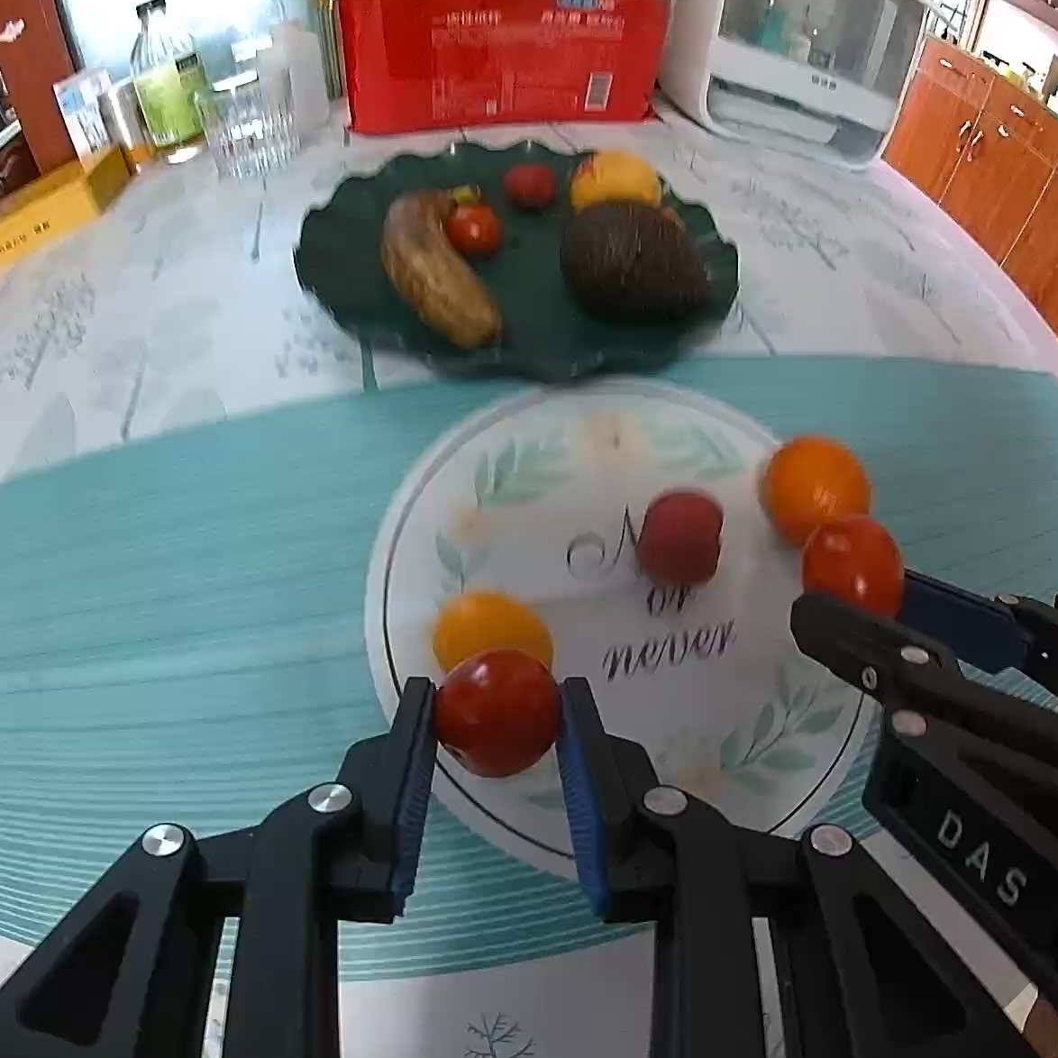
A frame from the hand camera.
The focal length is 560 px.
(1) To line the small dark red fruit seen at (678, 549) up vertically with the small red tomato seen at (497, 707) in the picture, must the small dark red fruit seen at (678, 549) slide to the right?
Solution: no
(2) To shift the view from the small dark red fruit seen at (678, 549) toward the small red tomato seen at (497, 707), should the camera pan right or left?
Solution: left
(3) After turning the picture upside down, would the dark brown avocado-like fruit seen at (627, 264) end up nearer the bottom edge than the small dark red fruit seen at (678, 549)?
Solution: yes
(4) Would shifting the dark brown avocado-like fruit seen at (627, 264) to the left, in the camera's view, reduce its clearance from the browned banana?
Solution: yes
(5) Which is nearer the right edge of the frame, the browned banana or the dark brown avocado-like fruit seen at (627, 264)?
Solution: the dark brown avocado-like fruit
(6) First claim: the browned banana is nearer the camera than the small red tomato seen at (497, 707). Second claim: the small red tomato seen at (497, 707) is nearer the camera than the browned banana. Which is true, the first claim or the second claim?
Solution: the second claim
